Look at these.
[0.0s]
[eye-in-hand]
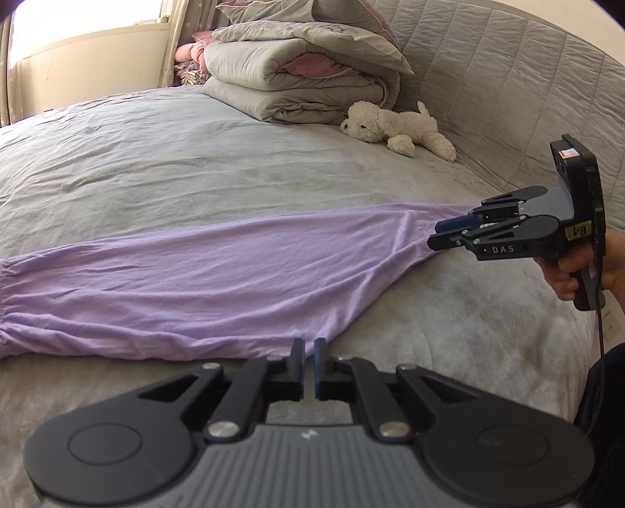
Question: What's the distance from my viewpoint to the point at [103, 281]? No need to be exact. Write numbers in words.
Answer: Twenty centimetres

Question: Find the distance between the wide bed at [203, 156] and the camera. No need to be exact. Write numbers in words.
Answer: Forty-four centimetres

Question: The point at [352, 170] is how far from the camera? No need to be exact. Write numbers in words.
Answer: Fifty-one centimetres

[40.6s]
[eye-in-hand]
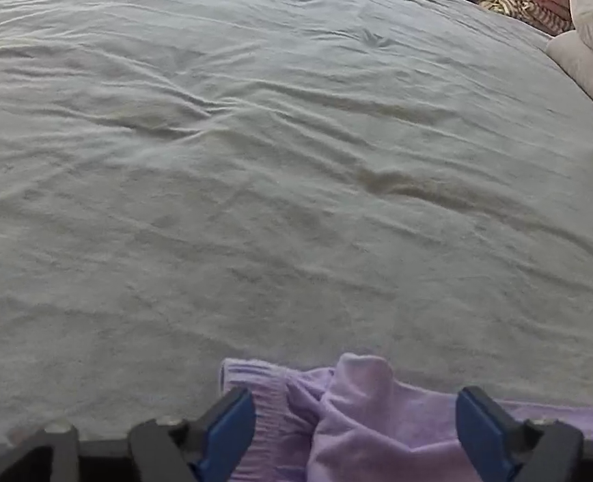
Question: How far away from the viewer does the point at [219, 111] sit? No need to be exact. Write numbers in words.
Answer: Forty centimetres

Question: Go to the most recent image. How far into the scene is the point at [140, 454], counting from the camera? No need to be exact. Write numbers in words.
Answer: Nine centimetres

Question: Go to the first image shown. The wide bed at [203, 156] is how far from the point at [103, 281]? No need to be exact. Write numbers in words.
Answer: Thirty-two centimetres

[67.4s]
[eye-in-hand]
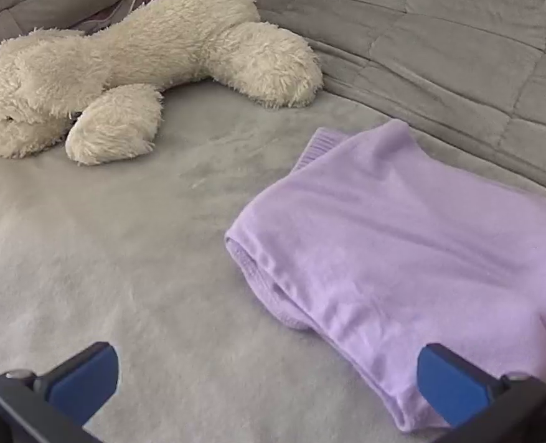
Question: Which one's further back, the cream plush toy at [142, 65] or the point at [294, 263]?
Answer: The cream plush toy at [142, 65]

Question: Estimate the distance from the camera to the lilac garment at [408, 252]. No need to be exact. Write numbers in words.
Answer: Twenty-three centimetres

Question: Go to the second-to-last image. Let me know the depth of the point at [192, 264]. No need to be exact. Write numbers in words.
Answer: Twenty-seven centimetres

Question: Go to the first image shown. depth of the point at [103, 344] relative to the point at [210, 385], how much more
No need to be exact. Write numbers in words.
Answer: Eight centimetres

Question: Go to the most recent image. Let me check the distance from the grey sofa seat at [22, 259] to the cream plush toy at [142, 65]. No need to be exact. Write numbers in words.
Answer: Twenty-one centimetres

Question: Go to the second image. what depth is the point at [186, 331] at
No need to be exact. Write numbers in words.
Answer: Twenty-three centimetres

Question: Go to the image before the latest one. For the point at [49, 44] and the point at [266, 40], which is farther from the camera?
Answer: The point at [266, 40]

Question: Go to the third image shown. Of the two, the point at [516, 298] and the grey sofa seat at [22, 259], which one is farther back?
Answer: The grey sofa seat at [22, 259]

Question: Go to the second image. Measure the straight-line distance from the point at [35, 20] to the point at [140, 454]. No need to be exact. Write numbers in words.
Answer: Fifty-seven centimetres

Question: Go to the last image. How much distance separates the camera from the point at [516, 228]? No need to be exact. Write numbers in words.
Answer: Twenty-four centimetres

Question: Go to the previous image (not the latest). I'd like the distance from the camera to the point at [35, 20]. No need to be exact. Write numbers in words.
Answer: Forty-nine centimetres

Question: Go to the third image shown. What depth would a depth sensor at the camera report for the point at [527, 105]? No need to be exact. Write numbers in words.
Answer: Thirty centimetres

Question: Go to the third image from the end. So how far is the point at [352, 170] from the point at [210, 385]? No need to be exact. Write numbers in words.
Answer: Fifty centimetres

